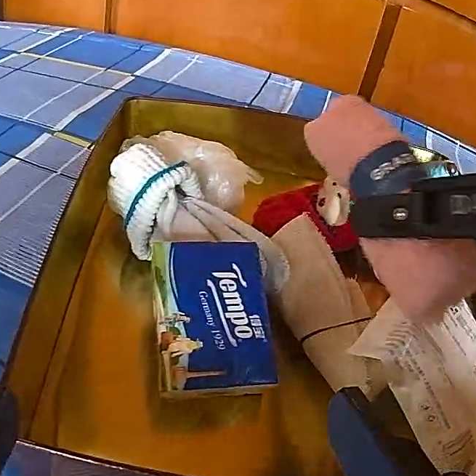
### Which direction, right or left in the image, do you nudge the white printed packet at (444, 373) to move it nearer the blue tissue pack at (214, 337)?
left

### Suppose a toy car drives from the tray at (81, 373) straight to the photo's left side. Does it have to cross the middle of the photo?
no

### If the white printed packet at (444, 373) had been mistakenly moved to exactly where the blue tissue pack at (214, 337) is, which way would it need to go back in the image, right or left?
right

